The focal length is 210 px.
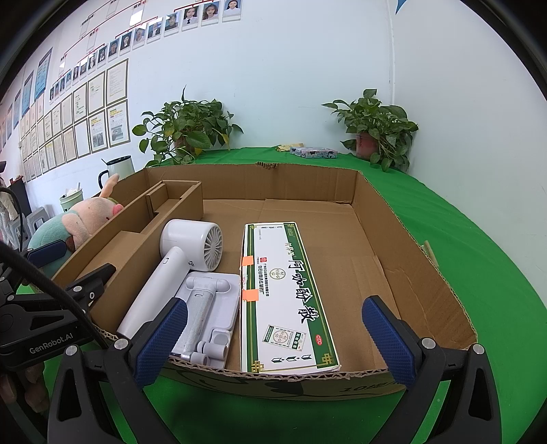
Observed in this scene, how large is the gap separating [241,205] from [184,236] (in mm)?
171

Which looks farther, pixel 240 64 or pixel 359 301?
pixel 240 64

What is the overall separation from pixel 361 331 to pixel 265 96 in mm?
1116

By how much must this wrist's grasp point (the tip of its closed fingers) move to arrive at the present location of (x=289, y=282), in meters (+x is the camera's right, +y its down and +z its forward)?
(0.015, 0.007, 0.063)

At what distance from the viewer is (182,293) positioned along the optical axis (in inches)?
7.33

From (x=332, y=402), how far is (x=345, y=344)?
0.058 metres

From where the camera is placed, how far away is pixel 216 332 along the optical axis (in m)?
0.157

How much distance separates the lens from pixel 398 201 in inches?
17.46

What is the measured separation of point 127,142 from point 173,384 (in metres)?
1.560

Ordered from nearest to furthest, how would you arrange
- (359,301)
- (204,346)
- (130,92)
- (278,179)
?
(204,346) < (359,301) < (278,179) < (130,92)

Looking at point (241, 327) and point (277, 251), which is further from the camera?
point (277, 251)

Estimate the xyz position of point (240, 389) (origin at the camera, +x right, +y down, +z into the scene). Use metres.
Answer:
(-0.021, 0.100, 0.108)

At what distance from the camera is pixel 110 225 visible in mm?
209

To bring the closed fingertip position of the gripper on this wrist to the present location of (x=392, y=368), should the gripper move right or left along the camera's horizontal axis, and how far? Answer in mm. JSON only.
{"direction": "right", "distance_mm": 50}

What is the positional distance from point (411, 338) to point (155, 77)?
1.533 m

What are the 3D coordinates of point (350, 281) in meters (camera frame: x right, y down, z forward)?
(0.091, 0.053, 0.228)

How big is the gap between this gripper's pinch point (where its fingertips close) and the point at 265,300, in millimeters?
50

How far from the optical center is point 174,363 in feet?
0.301

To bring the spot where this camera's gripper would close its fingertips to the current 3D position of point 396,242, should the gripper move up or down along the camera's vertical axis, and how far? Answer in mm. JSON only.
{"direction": "up", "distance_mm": 29}

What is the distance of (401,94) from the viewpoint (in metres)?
0.715

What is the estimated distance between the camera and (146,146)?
848 mm

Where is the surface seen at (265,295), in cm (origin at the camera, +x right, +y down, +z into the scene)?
(-0.6, 5.2, 17.9)

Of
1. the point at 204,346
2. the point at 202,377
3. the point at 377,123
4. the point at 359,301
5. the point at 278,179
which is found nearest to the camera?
the point at 202,377

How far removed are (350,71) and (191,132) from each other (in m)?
0.862

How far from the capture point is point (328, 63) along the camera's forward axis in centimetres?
77.4

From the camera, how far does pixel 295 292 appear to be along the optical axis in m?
0.181
